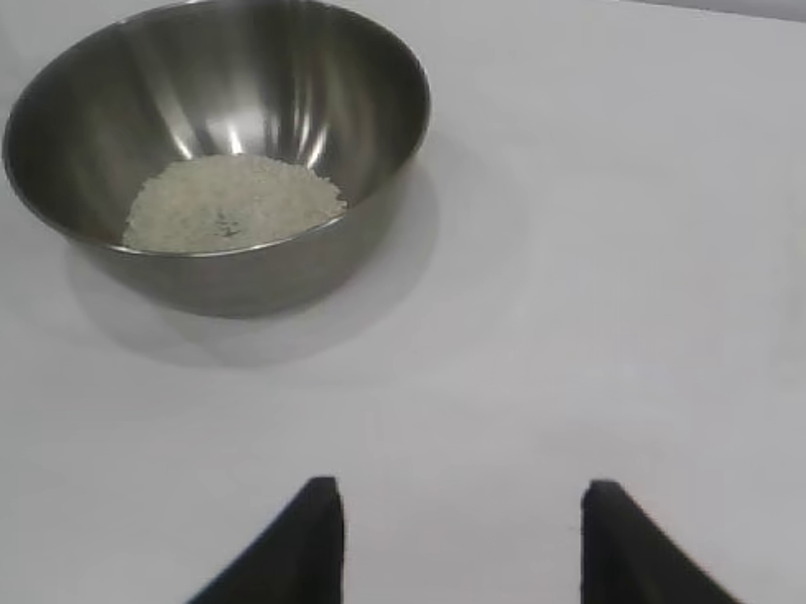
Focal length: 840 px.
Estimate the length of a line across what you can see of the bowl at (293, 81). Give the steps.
Actual size ≈ 16.0 cm
Opposite edges: (37, 74), (396, 209)
Size in pixels = √((396 − 37)² + (209 − 74)²) = 384 px
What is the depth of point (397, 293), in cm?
34.5
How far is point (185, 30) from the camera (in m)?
0.388
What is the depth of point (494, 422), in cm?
30.5
